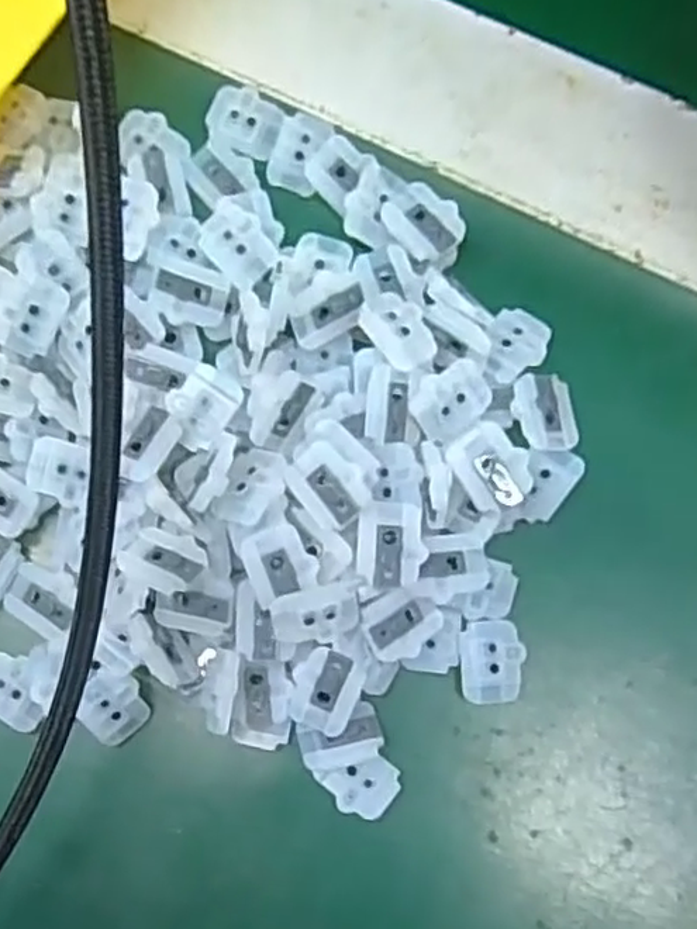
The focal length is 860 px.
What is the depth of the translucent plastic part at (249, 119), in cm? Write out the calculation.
Endpoints: (210, 105), (278, 137)
Actual size: about 2.2 cm
Apparent size = sqrt((278 - 210)^2 + (137 - 105)^2) = 75 px
Depth = focal length * actual size / apparent size = 860 * 2.2 / 75 = 25.2 cm
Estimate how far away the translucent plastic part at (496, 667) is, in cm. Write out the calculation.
Endpoints: (491, 620), (491, 704)
Actual size: about 2.2 cm
Apparent size = 704 - 620 = 84 px
Depth = focal length * actual size / apparent size = 860 * 2.2 / 84 = 22.5 cm
